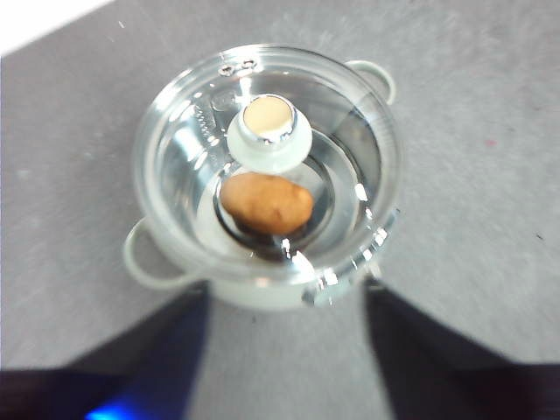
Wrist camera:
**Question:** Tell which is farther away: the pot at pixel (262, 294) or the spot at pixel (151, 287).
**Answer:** spot at pixel (151, 287)

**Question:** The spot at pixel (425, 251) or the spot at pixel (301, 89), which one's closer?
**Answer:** spot at pixel (301, 89)

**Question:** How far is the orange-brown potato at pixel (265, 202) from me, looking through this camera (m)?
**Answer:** 0.399

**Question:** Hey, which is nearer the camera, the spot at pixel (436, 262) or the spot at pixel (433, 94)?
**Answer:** spot at pixel (436, 262)

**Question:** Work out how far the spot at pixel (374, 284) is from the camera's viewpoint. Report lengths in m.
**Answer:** 0.460

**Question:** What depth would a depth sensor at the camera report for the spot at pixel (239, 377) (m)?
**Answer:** 0.423

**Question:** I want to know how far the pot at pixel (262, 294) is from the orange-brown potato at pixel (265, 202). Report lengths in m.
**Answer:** 0.095

